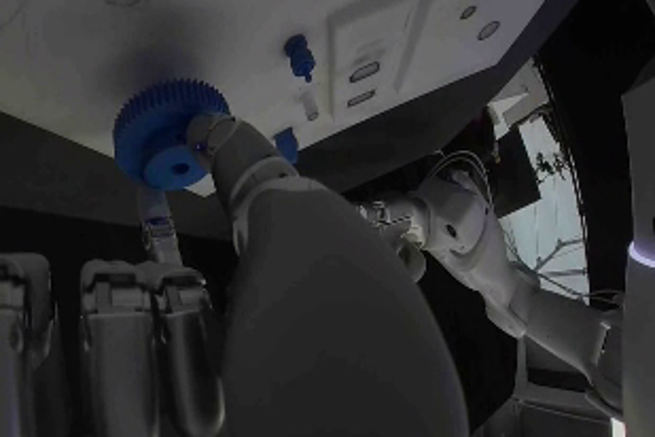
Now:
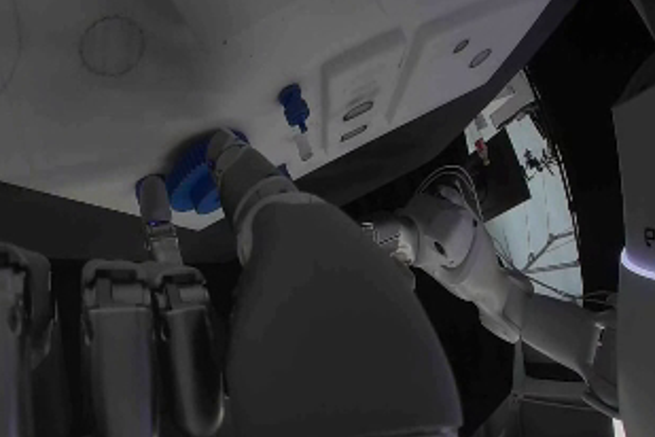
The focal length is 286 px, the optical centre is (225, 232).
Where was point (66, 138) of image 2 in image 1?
[76, 71]
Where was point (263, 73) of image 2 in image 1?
[269, 19]
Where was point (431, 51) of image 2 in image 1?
[437, 14]
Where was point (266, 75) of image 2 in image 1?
[271, 21]
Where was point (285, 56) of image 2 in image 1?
[290, 2]
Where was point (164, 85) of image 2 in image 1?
[172, 22]
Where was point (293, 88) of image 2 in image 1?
[299, 38]
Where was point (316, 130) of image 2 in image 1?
[323, 91]
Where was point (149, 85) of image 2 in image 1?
[157, 20]
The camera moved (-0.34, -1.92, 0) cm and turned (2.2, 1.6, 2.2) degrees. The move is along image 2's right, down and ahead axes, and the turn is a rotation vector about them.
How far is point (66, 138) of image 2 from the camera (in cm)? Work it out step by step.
Match in image 1: (76, 71)
Lens distortion: too large to triangulate
Depth by eye ≈ 11.6 cm
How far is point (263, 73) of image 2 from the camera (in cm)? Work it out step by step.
Match in image 1: (269, 19)
Lens distortion: too large to triangulate
Depth by eye ≈ 13.2 cm
